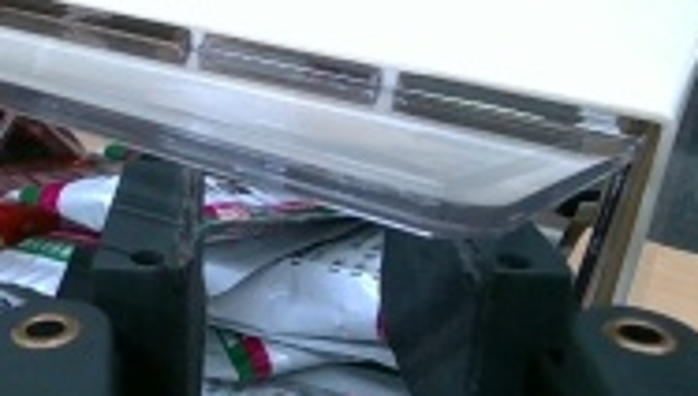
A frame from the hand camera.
Looking at pixel (147, 233) and pixel (509, 136), the one further back is pixel (509, 136).
Of pixel (565, 28) and pixel (479, 297), the one with the larger depth is pixel (565, 28).
The camera sees pixel (427, 50) at a depth of 15 centimetres.
In camera coordinates, pixel (54, 278) has a depth of 17 centimetres.
A straight line from pixel (509, 136) to pixel (147, 233) would be 7 centimetres long.
Measured point to point, pixel (479, 297) and pixel (565, 28) are 9 centimetres apart.
Pixel (31, 349) appears at a camera distance of 7 centimetres.
The segment joining pixel (31, 349) and pixel (54, 278) has a length of 11 centimetres.
